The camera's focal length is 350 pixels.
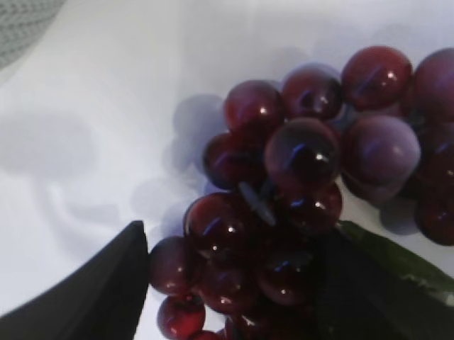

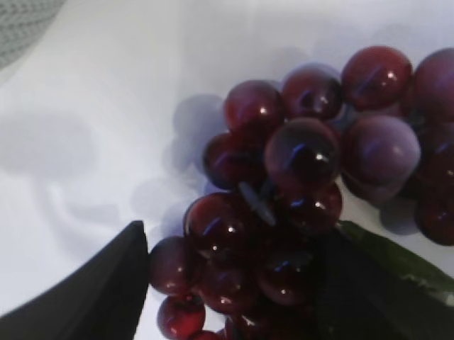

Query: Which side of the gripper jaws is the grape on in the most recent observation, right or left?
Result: right
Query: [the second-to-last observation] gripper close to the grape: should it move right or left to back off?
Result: left
